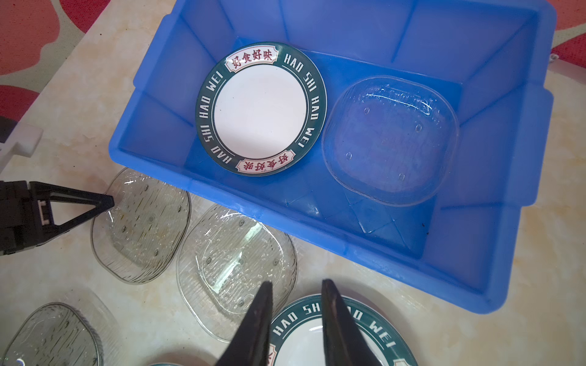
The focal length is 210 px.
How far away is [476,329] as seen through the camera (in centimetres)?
21.6

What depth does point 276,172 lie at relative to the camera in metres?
0.25

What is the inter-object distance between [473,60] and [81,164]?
22.44 inches

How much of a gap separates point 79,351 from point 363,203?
1.379 feet

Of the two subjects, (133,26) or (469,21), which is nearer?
(469,21)

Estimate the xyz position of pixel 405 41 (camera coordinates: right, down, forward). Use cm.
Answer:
(12.6, -14.4, 23.7)

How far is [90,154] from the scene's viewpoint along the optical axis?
0.34 metres

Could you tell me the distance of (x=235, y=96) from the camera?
294 millimetres

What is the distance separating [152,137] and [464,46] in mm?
362

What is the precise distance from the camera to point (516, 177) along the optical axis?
0.15 metres

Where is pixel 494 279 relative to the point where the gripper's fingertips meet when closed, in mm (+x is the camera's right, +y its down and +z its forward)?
(136, 17, 45)

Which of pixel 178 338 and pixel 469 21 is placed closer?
pixel 469 21

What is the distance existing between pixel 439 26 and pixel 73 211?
54.6 cm

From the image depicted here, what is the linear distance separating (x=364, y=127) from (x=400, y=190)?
0.280ft

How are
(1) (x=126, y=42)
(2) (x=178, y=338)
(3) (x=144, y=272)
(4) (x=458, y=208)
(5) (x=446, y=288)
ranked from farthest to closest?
(1) (x=126, y=42), (3) (x=144, y=272), (2) (x=178, y=338), (4) (x=458, y=208), (5) (x=446, y=288)

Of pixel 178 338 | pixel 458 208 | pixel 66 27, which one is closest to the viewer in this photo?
pixel 458 208

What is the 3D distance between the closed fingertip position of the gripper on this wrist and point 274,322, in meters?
0.18

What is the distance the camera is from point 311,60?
0.28 metres

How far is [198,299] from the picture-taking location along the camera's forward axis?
0.872ft

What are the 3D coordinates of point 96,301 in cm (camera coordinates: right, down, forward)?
(-28.1, 16.6, 28.7)

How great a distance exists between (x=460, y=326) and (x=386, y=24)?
31.8 centimetres

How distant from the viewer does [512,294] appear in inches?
8.51

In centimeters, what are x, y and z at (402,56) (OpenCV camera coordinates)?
(13.2, -13.8, 25.5)

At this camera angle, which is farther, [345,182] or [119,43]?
[119,43]

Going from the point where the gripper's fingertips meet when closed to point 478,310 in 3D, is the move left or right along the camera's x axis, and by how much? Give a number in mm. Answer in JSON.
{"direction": "right", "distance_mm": 124}

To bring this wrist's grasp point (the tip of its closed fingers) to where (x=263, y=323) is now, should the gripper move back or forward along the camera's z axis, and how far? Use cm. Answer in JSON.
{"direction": "back", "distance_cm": 2.3}

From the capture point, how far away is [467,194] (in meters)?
0.19
